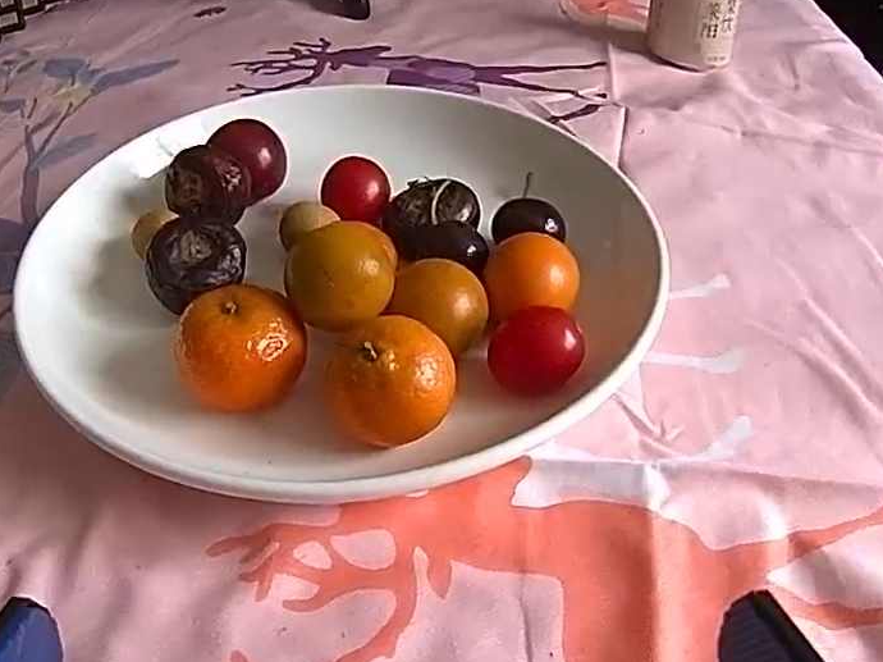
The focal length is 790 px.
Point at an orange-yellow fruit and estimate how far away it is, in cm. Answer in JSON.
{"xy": [238, 336], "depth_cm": 25.2}
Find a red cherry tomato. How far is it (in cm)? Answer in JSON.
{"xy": [536, 347], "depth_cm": 25.7}
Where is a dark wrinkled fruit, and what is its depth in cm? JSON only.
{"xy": [196, 255], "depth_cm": 29.7}
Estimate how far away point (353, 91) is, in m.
0.389
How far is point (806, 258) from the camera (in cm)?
33.6
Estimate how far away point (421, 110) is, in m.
0.385
